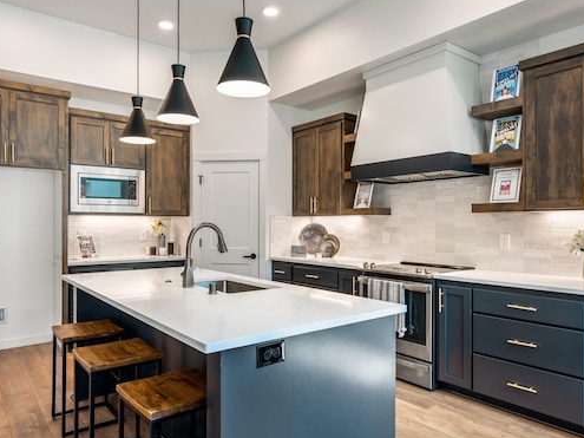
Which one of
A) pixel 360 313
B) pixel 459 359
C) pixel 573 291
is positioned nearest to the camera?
pixel 360 313

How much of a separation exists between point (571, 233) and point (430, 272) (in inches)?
40.7

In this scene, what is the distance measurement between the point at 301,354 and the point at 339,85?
3.44m

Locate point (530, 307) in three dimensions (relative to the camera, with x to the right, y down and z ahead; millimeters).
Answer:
(1536, 571, 2900)

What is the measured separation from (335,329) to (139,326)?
5.04 ft

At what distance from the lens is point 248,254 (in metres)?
5.23

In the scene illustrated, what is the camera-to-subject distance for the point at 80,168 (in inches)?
187

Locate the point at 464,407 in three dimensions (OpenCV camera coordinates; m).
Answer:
(1.21, 1.32, 3.15)

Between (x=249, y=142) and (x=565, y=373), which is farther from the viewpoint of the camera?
(x=249, y=142)

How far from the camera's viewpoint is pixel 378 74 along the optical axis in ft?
13.4

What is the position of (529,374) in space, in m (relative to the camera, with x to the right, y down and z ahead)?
(1.53, 1.01, 2.90)

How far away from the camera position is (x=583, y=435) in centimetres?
270

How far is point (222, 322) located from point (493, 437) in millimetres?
1974

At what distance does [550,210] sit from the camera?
3134 millimetres

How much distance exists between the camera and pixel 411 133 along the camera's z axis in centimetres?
376

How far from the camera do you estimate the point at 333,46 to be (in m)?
4.34

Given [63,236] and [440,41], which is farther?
[63,236]

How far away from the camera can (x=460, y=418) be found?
2.97m

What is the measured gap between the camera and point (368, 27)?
395cm

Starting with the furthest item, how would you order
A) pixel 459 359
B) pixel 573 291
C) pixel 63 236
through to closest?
pixel 63 236
pixel 459 359
pixel 573 291

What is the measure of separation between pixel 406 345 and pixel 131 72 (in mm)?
3958

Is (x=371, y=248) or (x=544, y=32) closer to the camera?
(x=544, y=32)

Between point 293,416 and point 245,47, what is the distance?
5.80ft
